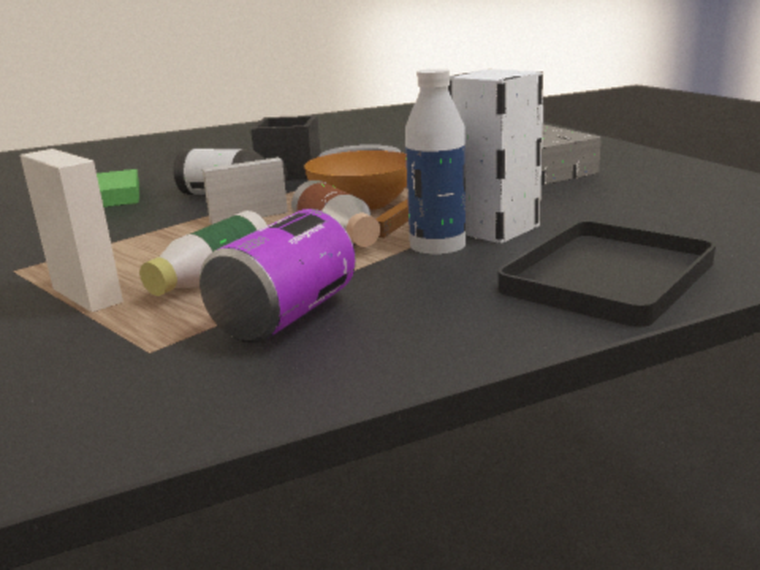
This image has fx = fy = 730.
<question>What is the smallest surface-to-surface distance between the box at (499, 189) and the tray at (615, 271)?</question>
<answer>0.050 m</answer>
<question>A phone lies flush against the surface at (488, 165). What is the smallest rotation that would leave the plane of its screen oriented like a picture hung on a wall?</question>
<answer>0°</answer>
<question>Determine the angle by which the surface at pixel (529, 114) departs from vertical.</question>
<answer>0°</answer>
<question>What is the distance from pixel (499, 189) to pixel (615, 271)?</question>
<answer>0.137 m</answer>
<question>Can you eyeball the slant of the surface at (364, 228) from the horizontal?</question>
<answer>89°</answer>
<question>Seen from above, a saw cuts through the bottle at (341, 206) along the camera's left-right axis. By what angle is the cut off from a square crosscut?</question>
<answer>28°</answer>
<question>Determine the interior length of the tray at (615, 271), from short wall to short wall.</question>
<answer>0.161 m</answer>
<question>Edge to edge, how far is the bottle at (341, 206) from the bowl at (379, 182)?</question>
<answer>0.008 m</answer>
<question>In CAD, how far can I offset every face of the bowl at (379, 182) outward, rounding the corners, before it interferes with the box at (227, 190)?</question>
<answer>0.025 m</answer>
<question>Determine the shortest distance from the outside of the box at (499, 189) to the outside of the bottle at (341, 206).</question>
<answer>0.080 m</answer>
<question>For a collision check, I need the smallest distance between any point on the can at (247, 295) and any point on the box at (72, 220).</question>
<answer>0.110 m</answer>
